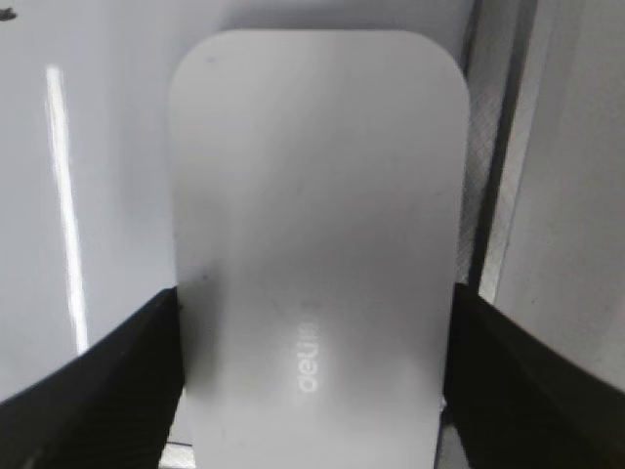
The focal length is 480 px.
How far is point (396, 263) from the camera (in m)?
0.10
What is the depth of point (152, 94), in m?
0.15
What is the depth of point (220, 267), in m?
0.10
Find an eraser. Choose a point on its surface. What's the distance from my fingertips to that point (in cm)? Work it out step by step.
Where the fingertips would meet: pixel (310, 317), depth ≈ 12.1 cm
Eraser: pixel (312, 216), depth ≈ 10.0 cm
Forward = object depth - fingertip depth = 10.0 - 12.1 = -2.1 cm
Right of the fingertips ≈ 0.1 cm
Down from the fingertips ≈ -2.6 cm
Straight-line distance = √(forward² + right² + down²) = √((-2.1)² + 0.1² + (-2.6)²) = 3.3 cm
